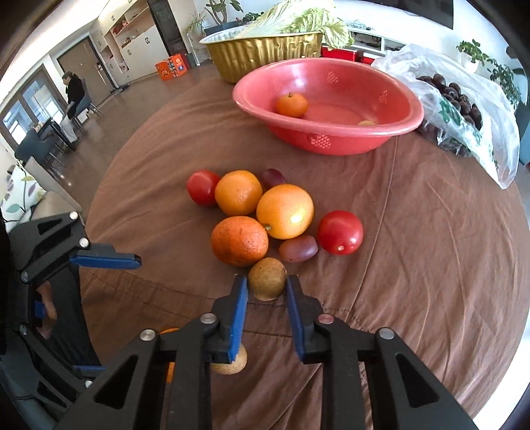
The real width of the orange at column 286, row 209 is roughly 36 millimetres.
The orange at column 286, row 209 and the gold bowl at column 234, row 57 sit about 295 millimetres from each other.
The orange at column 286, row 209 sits 126 millimetres from the camera.
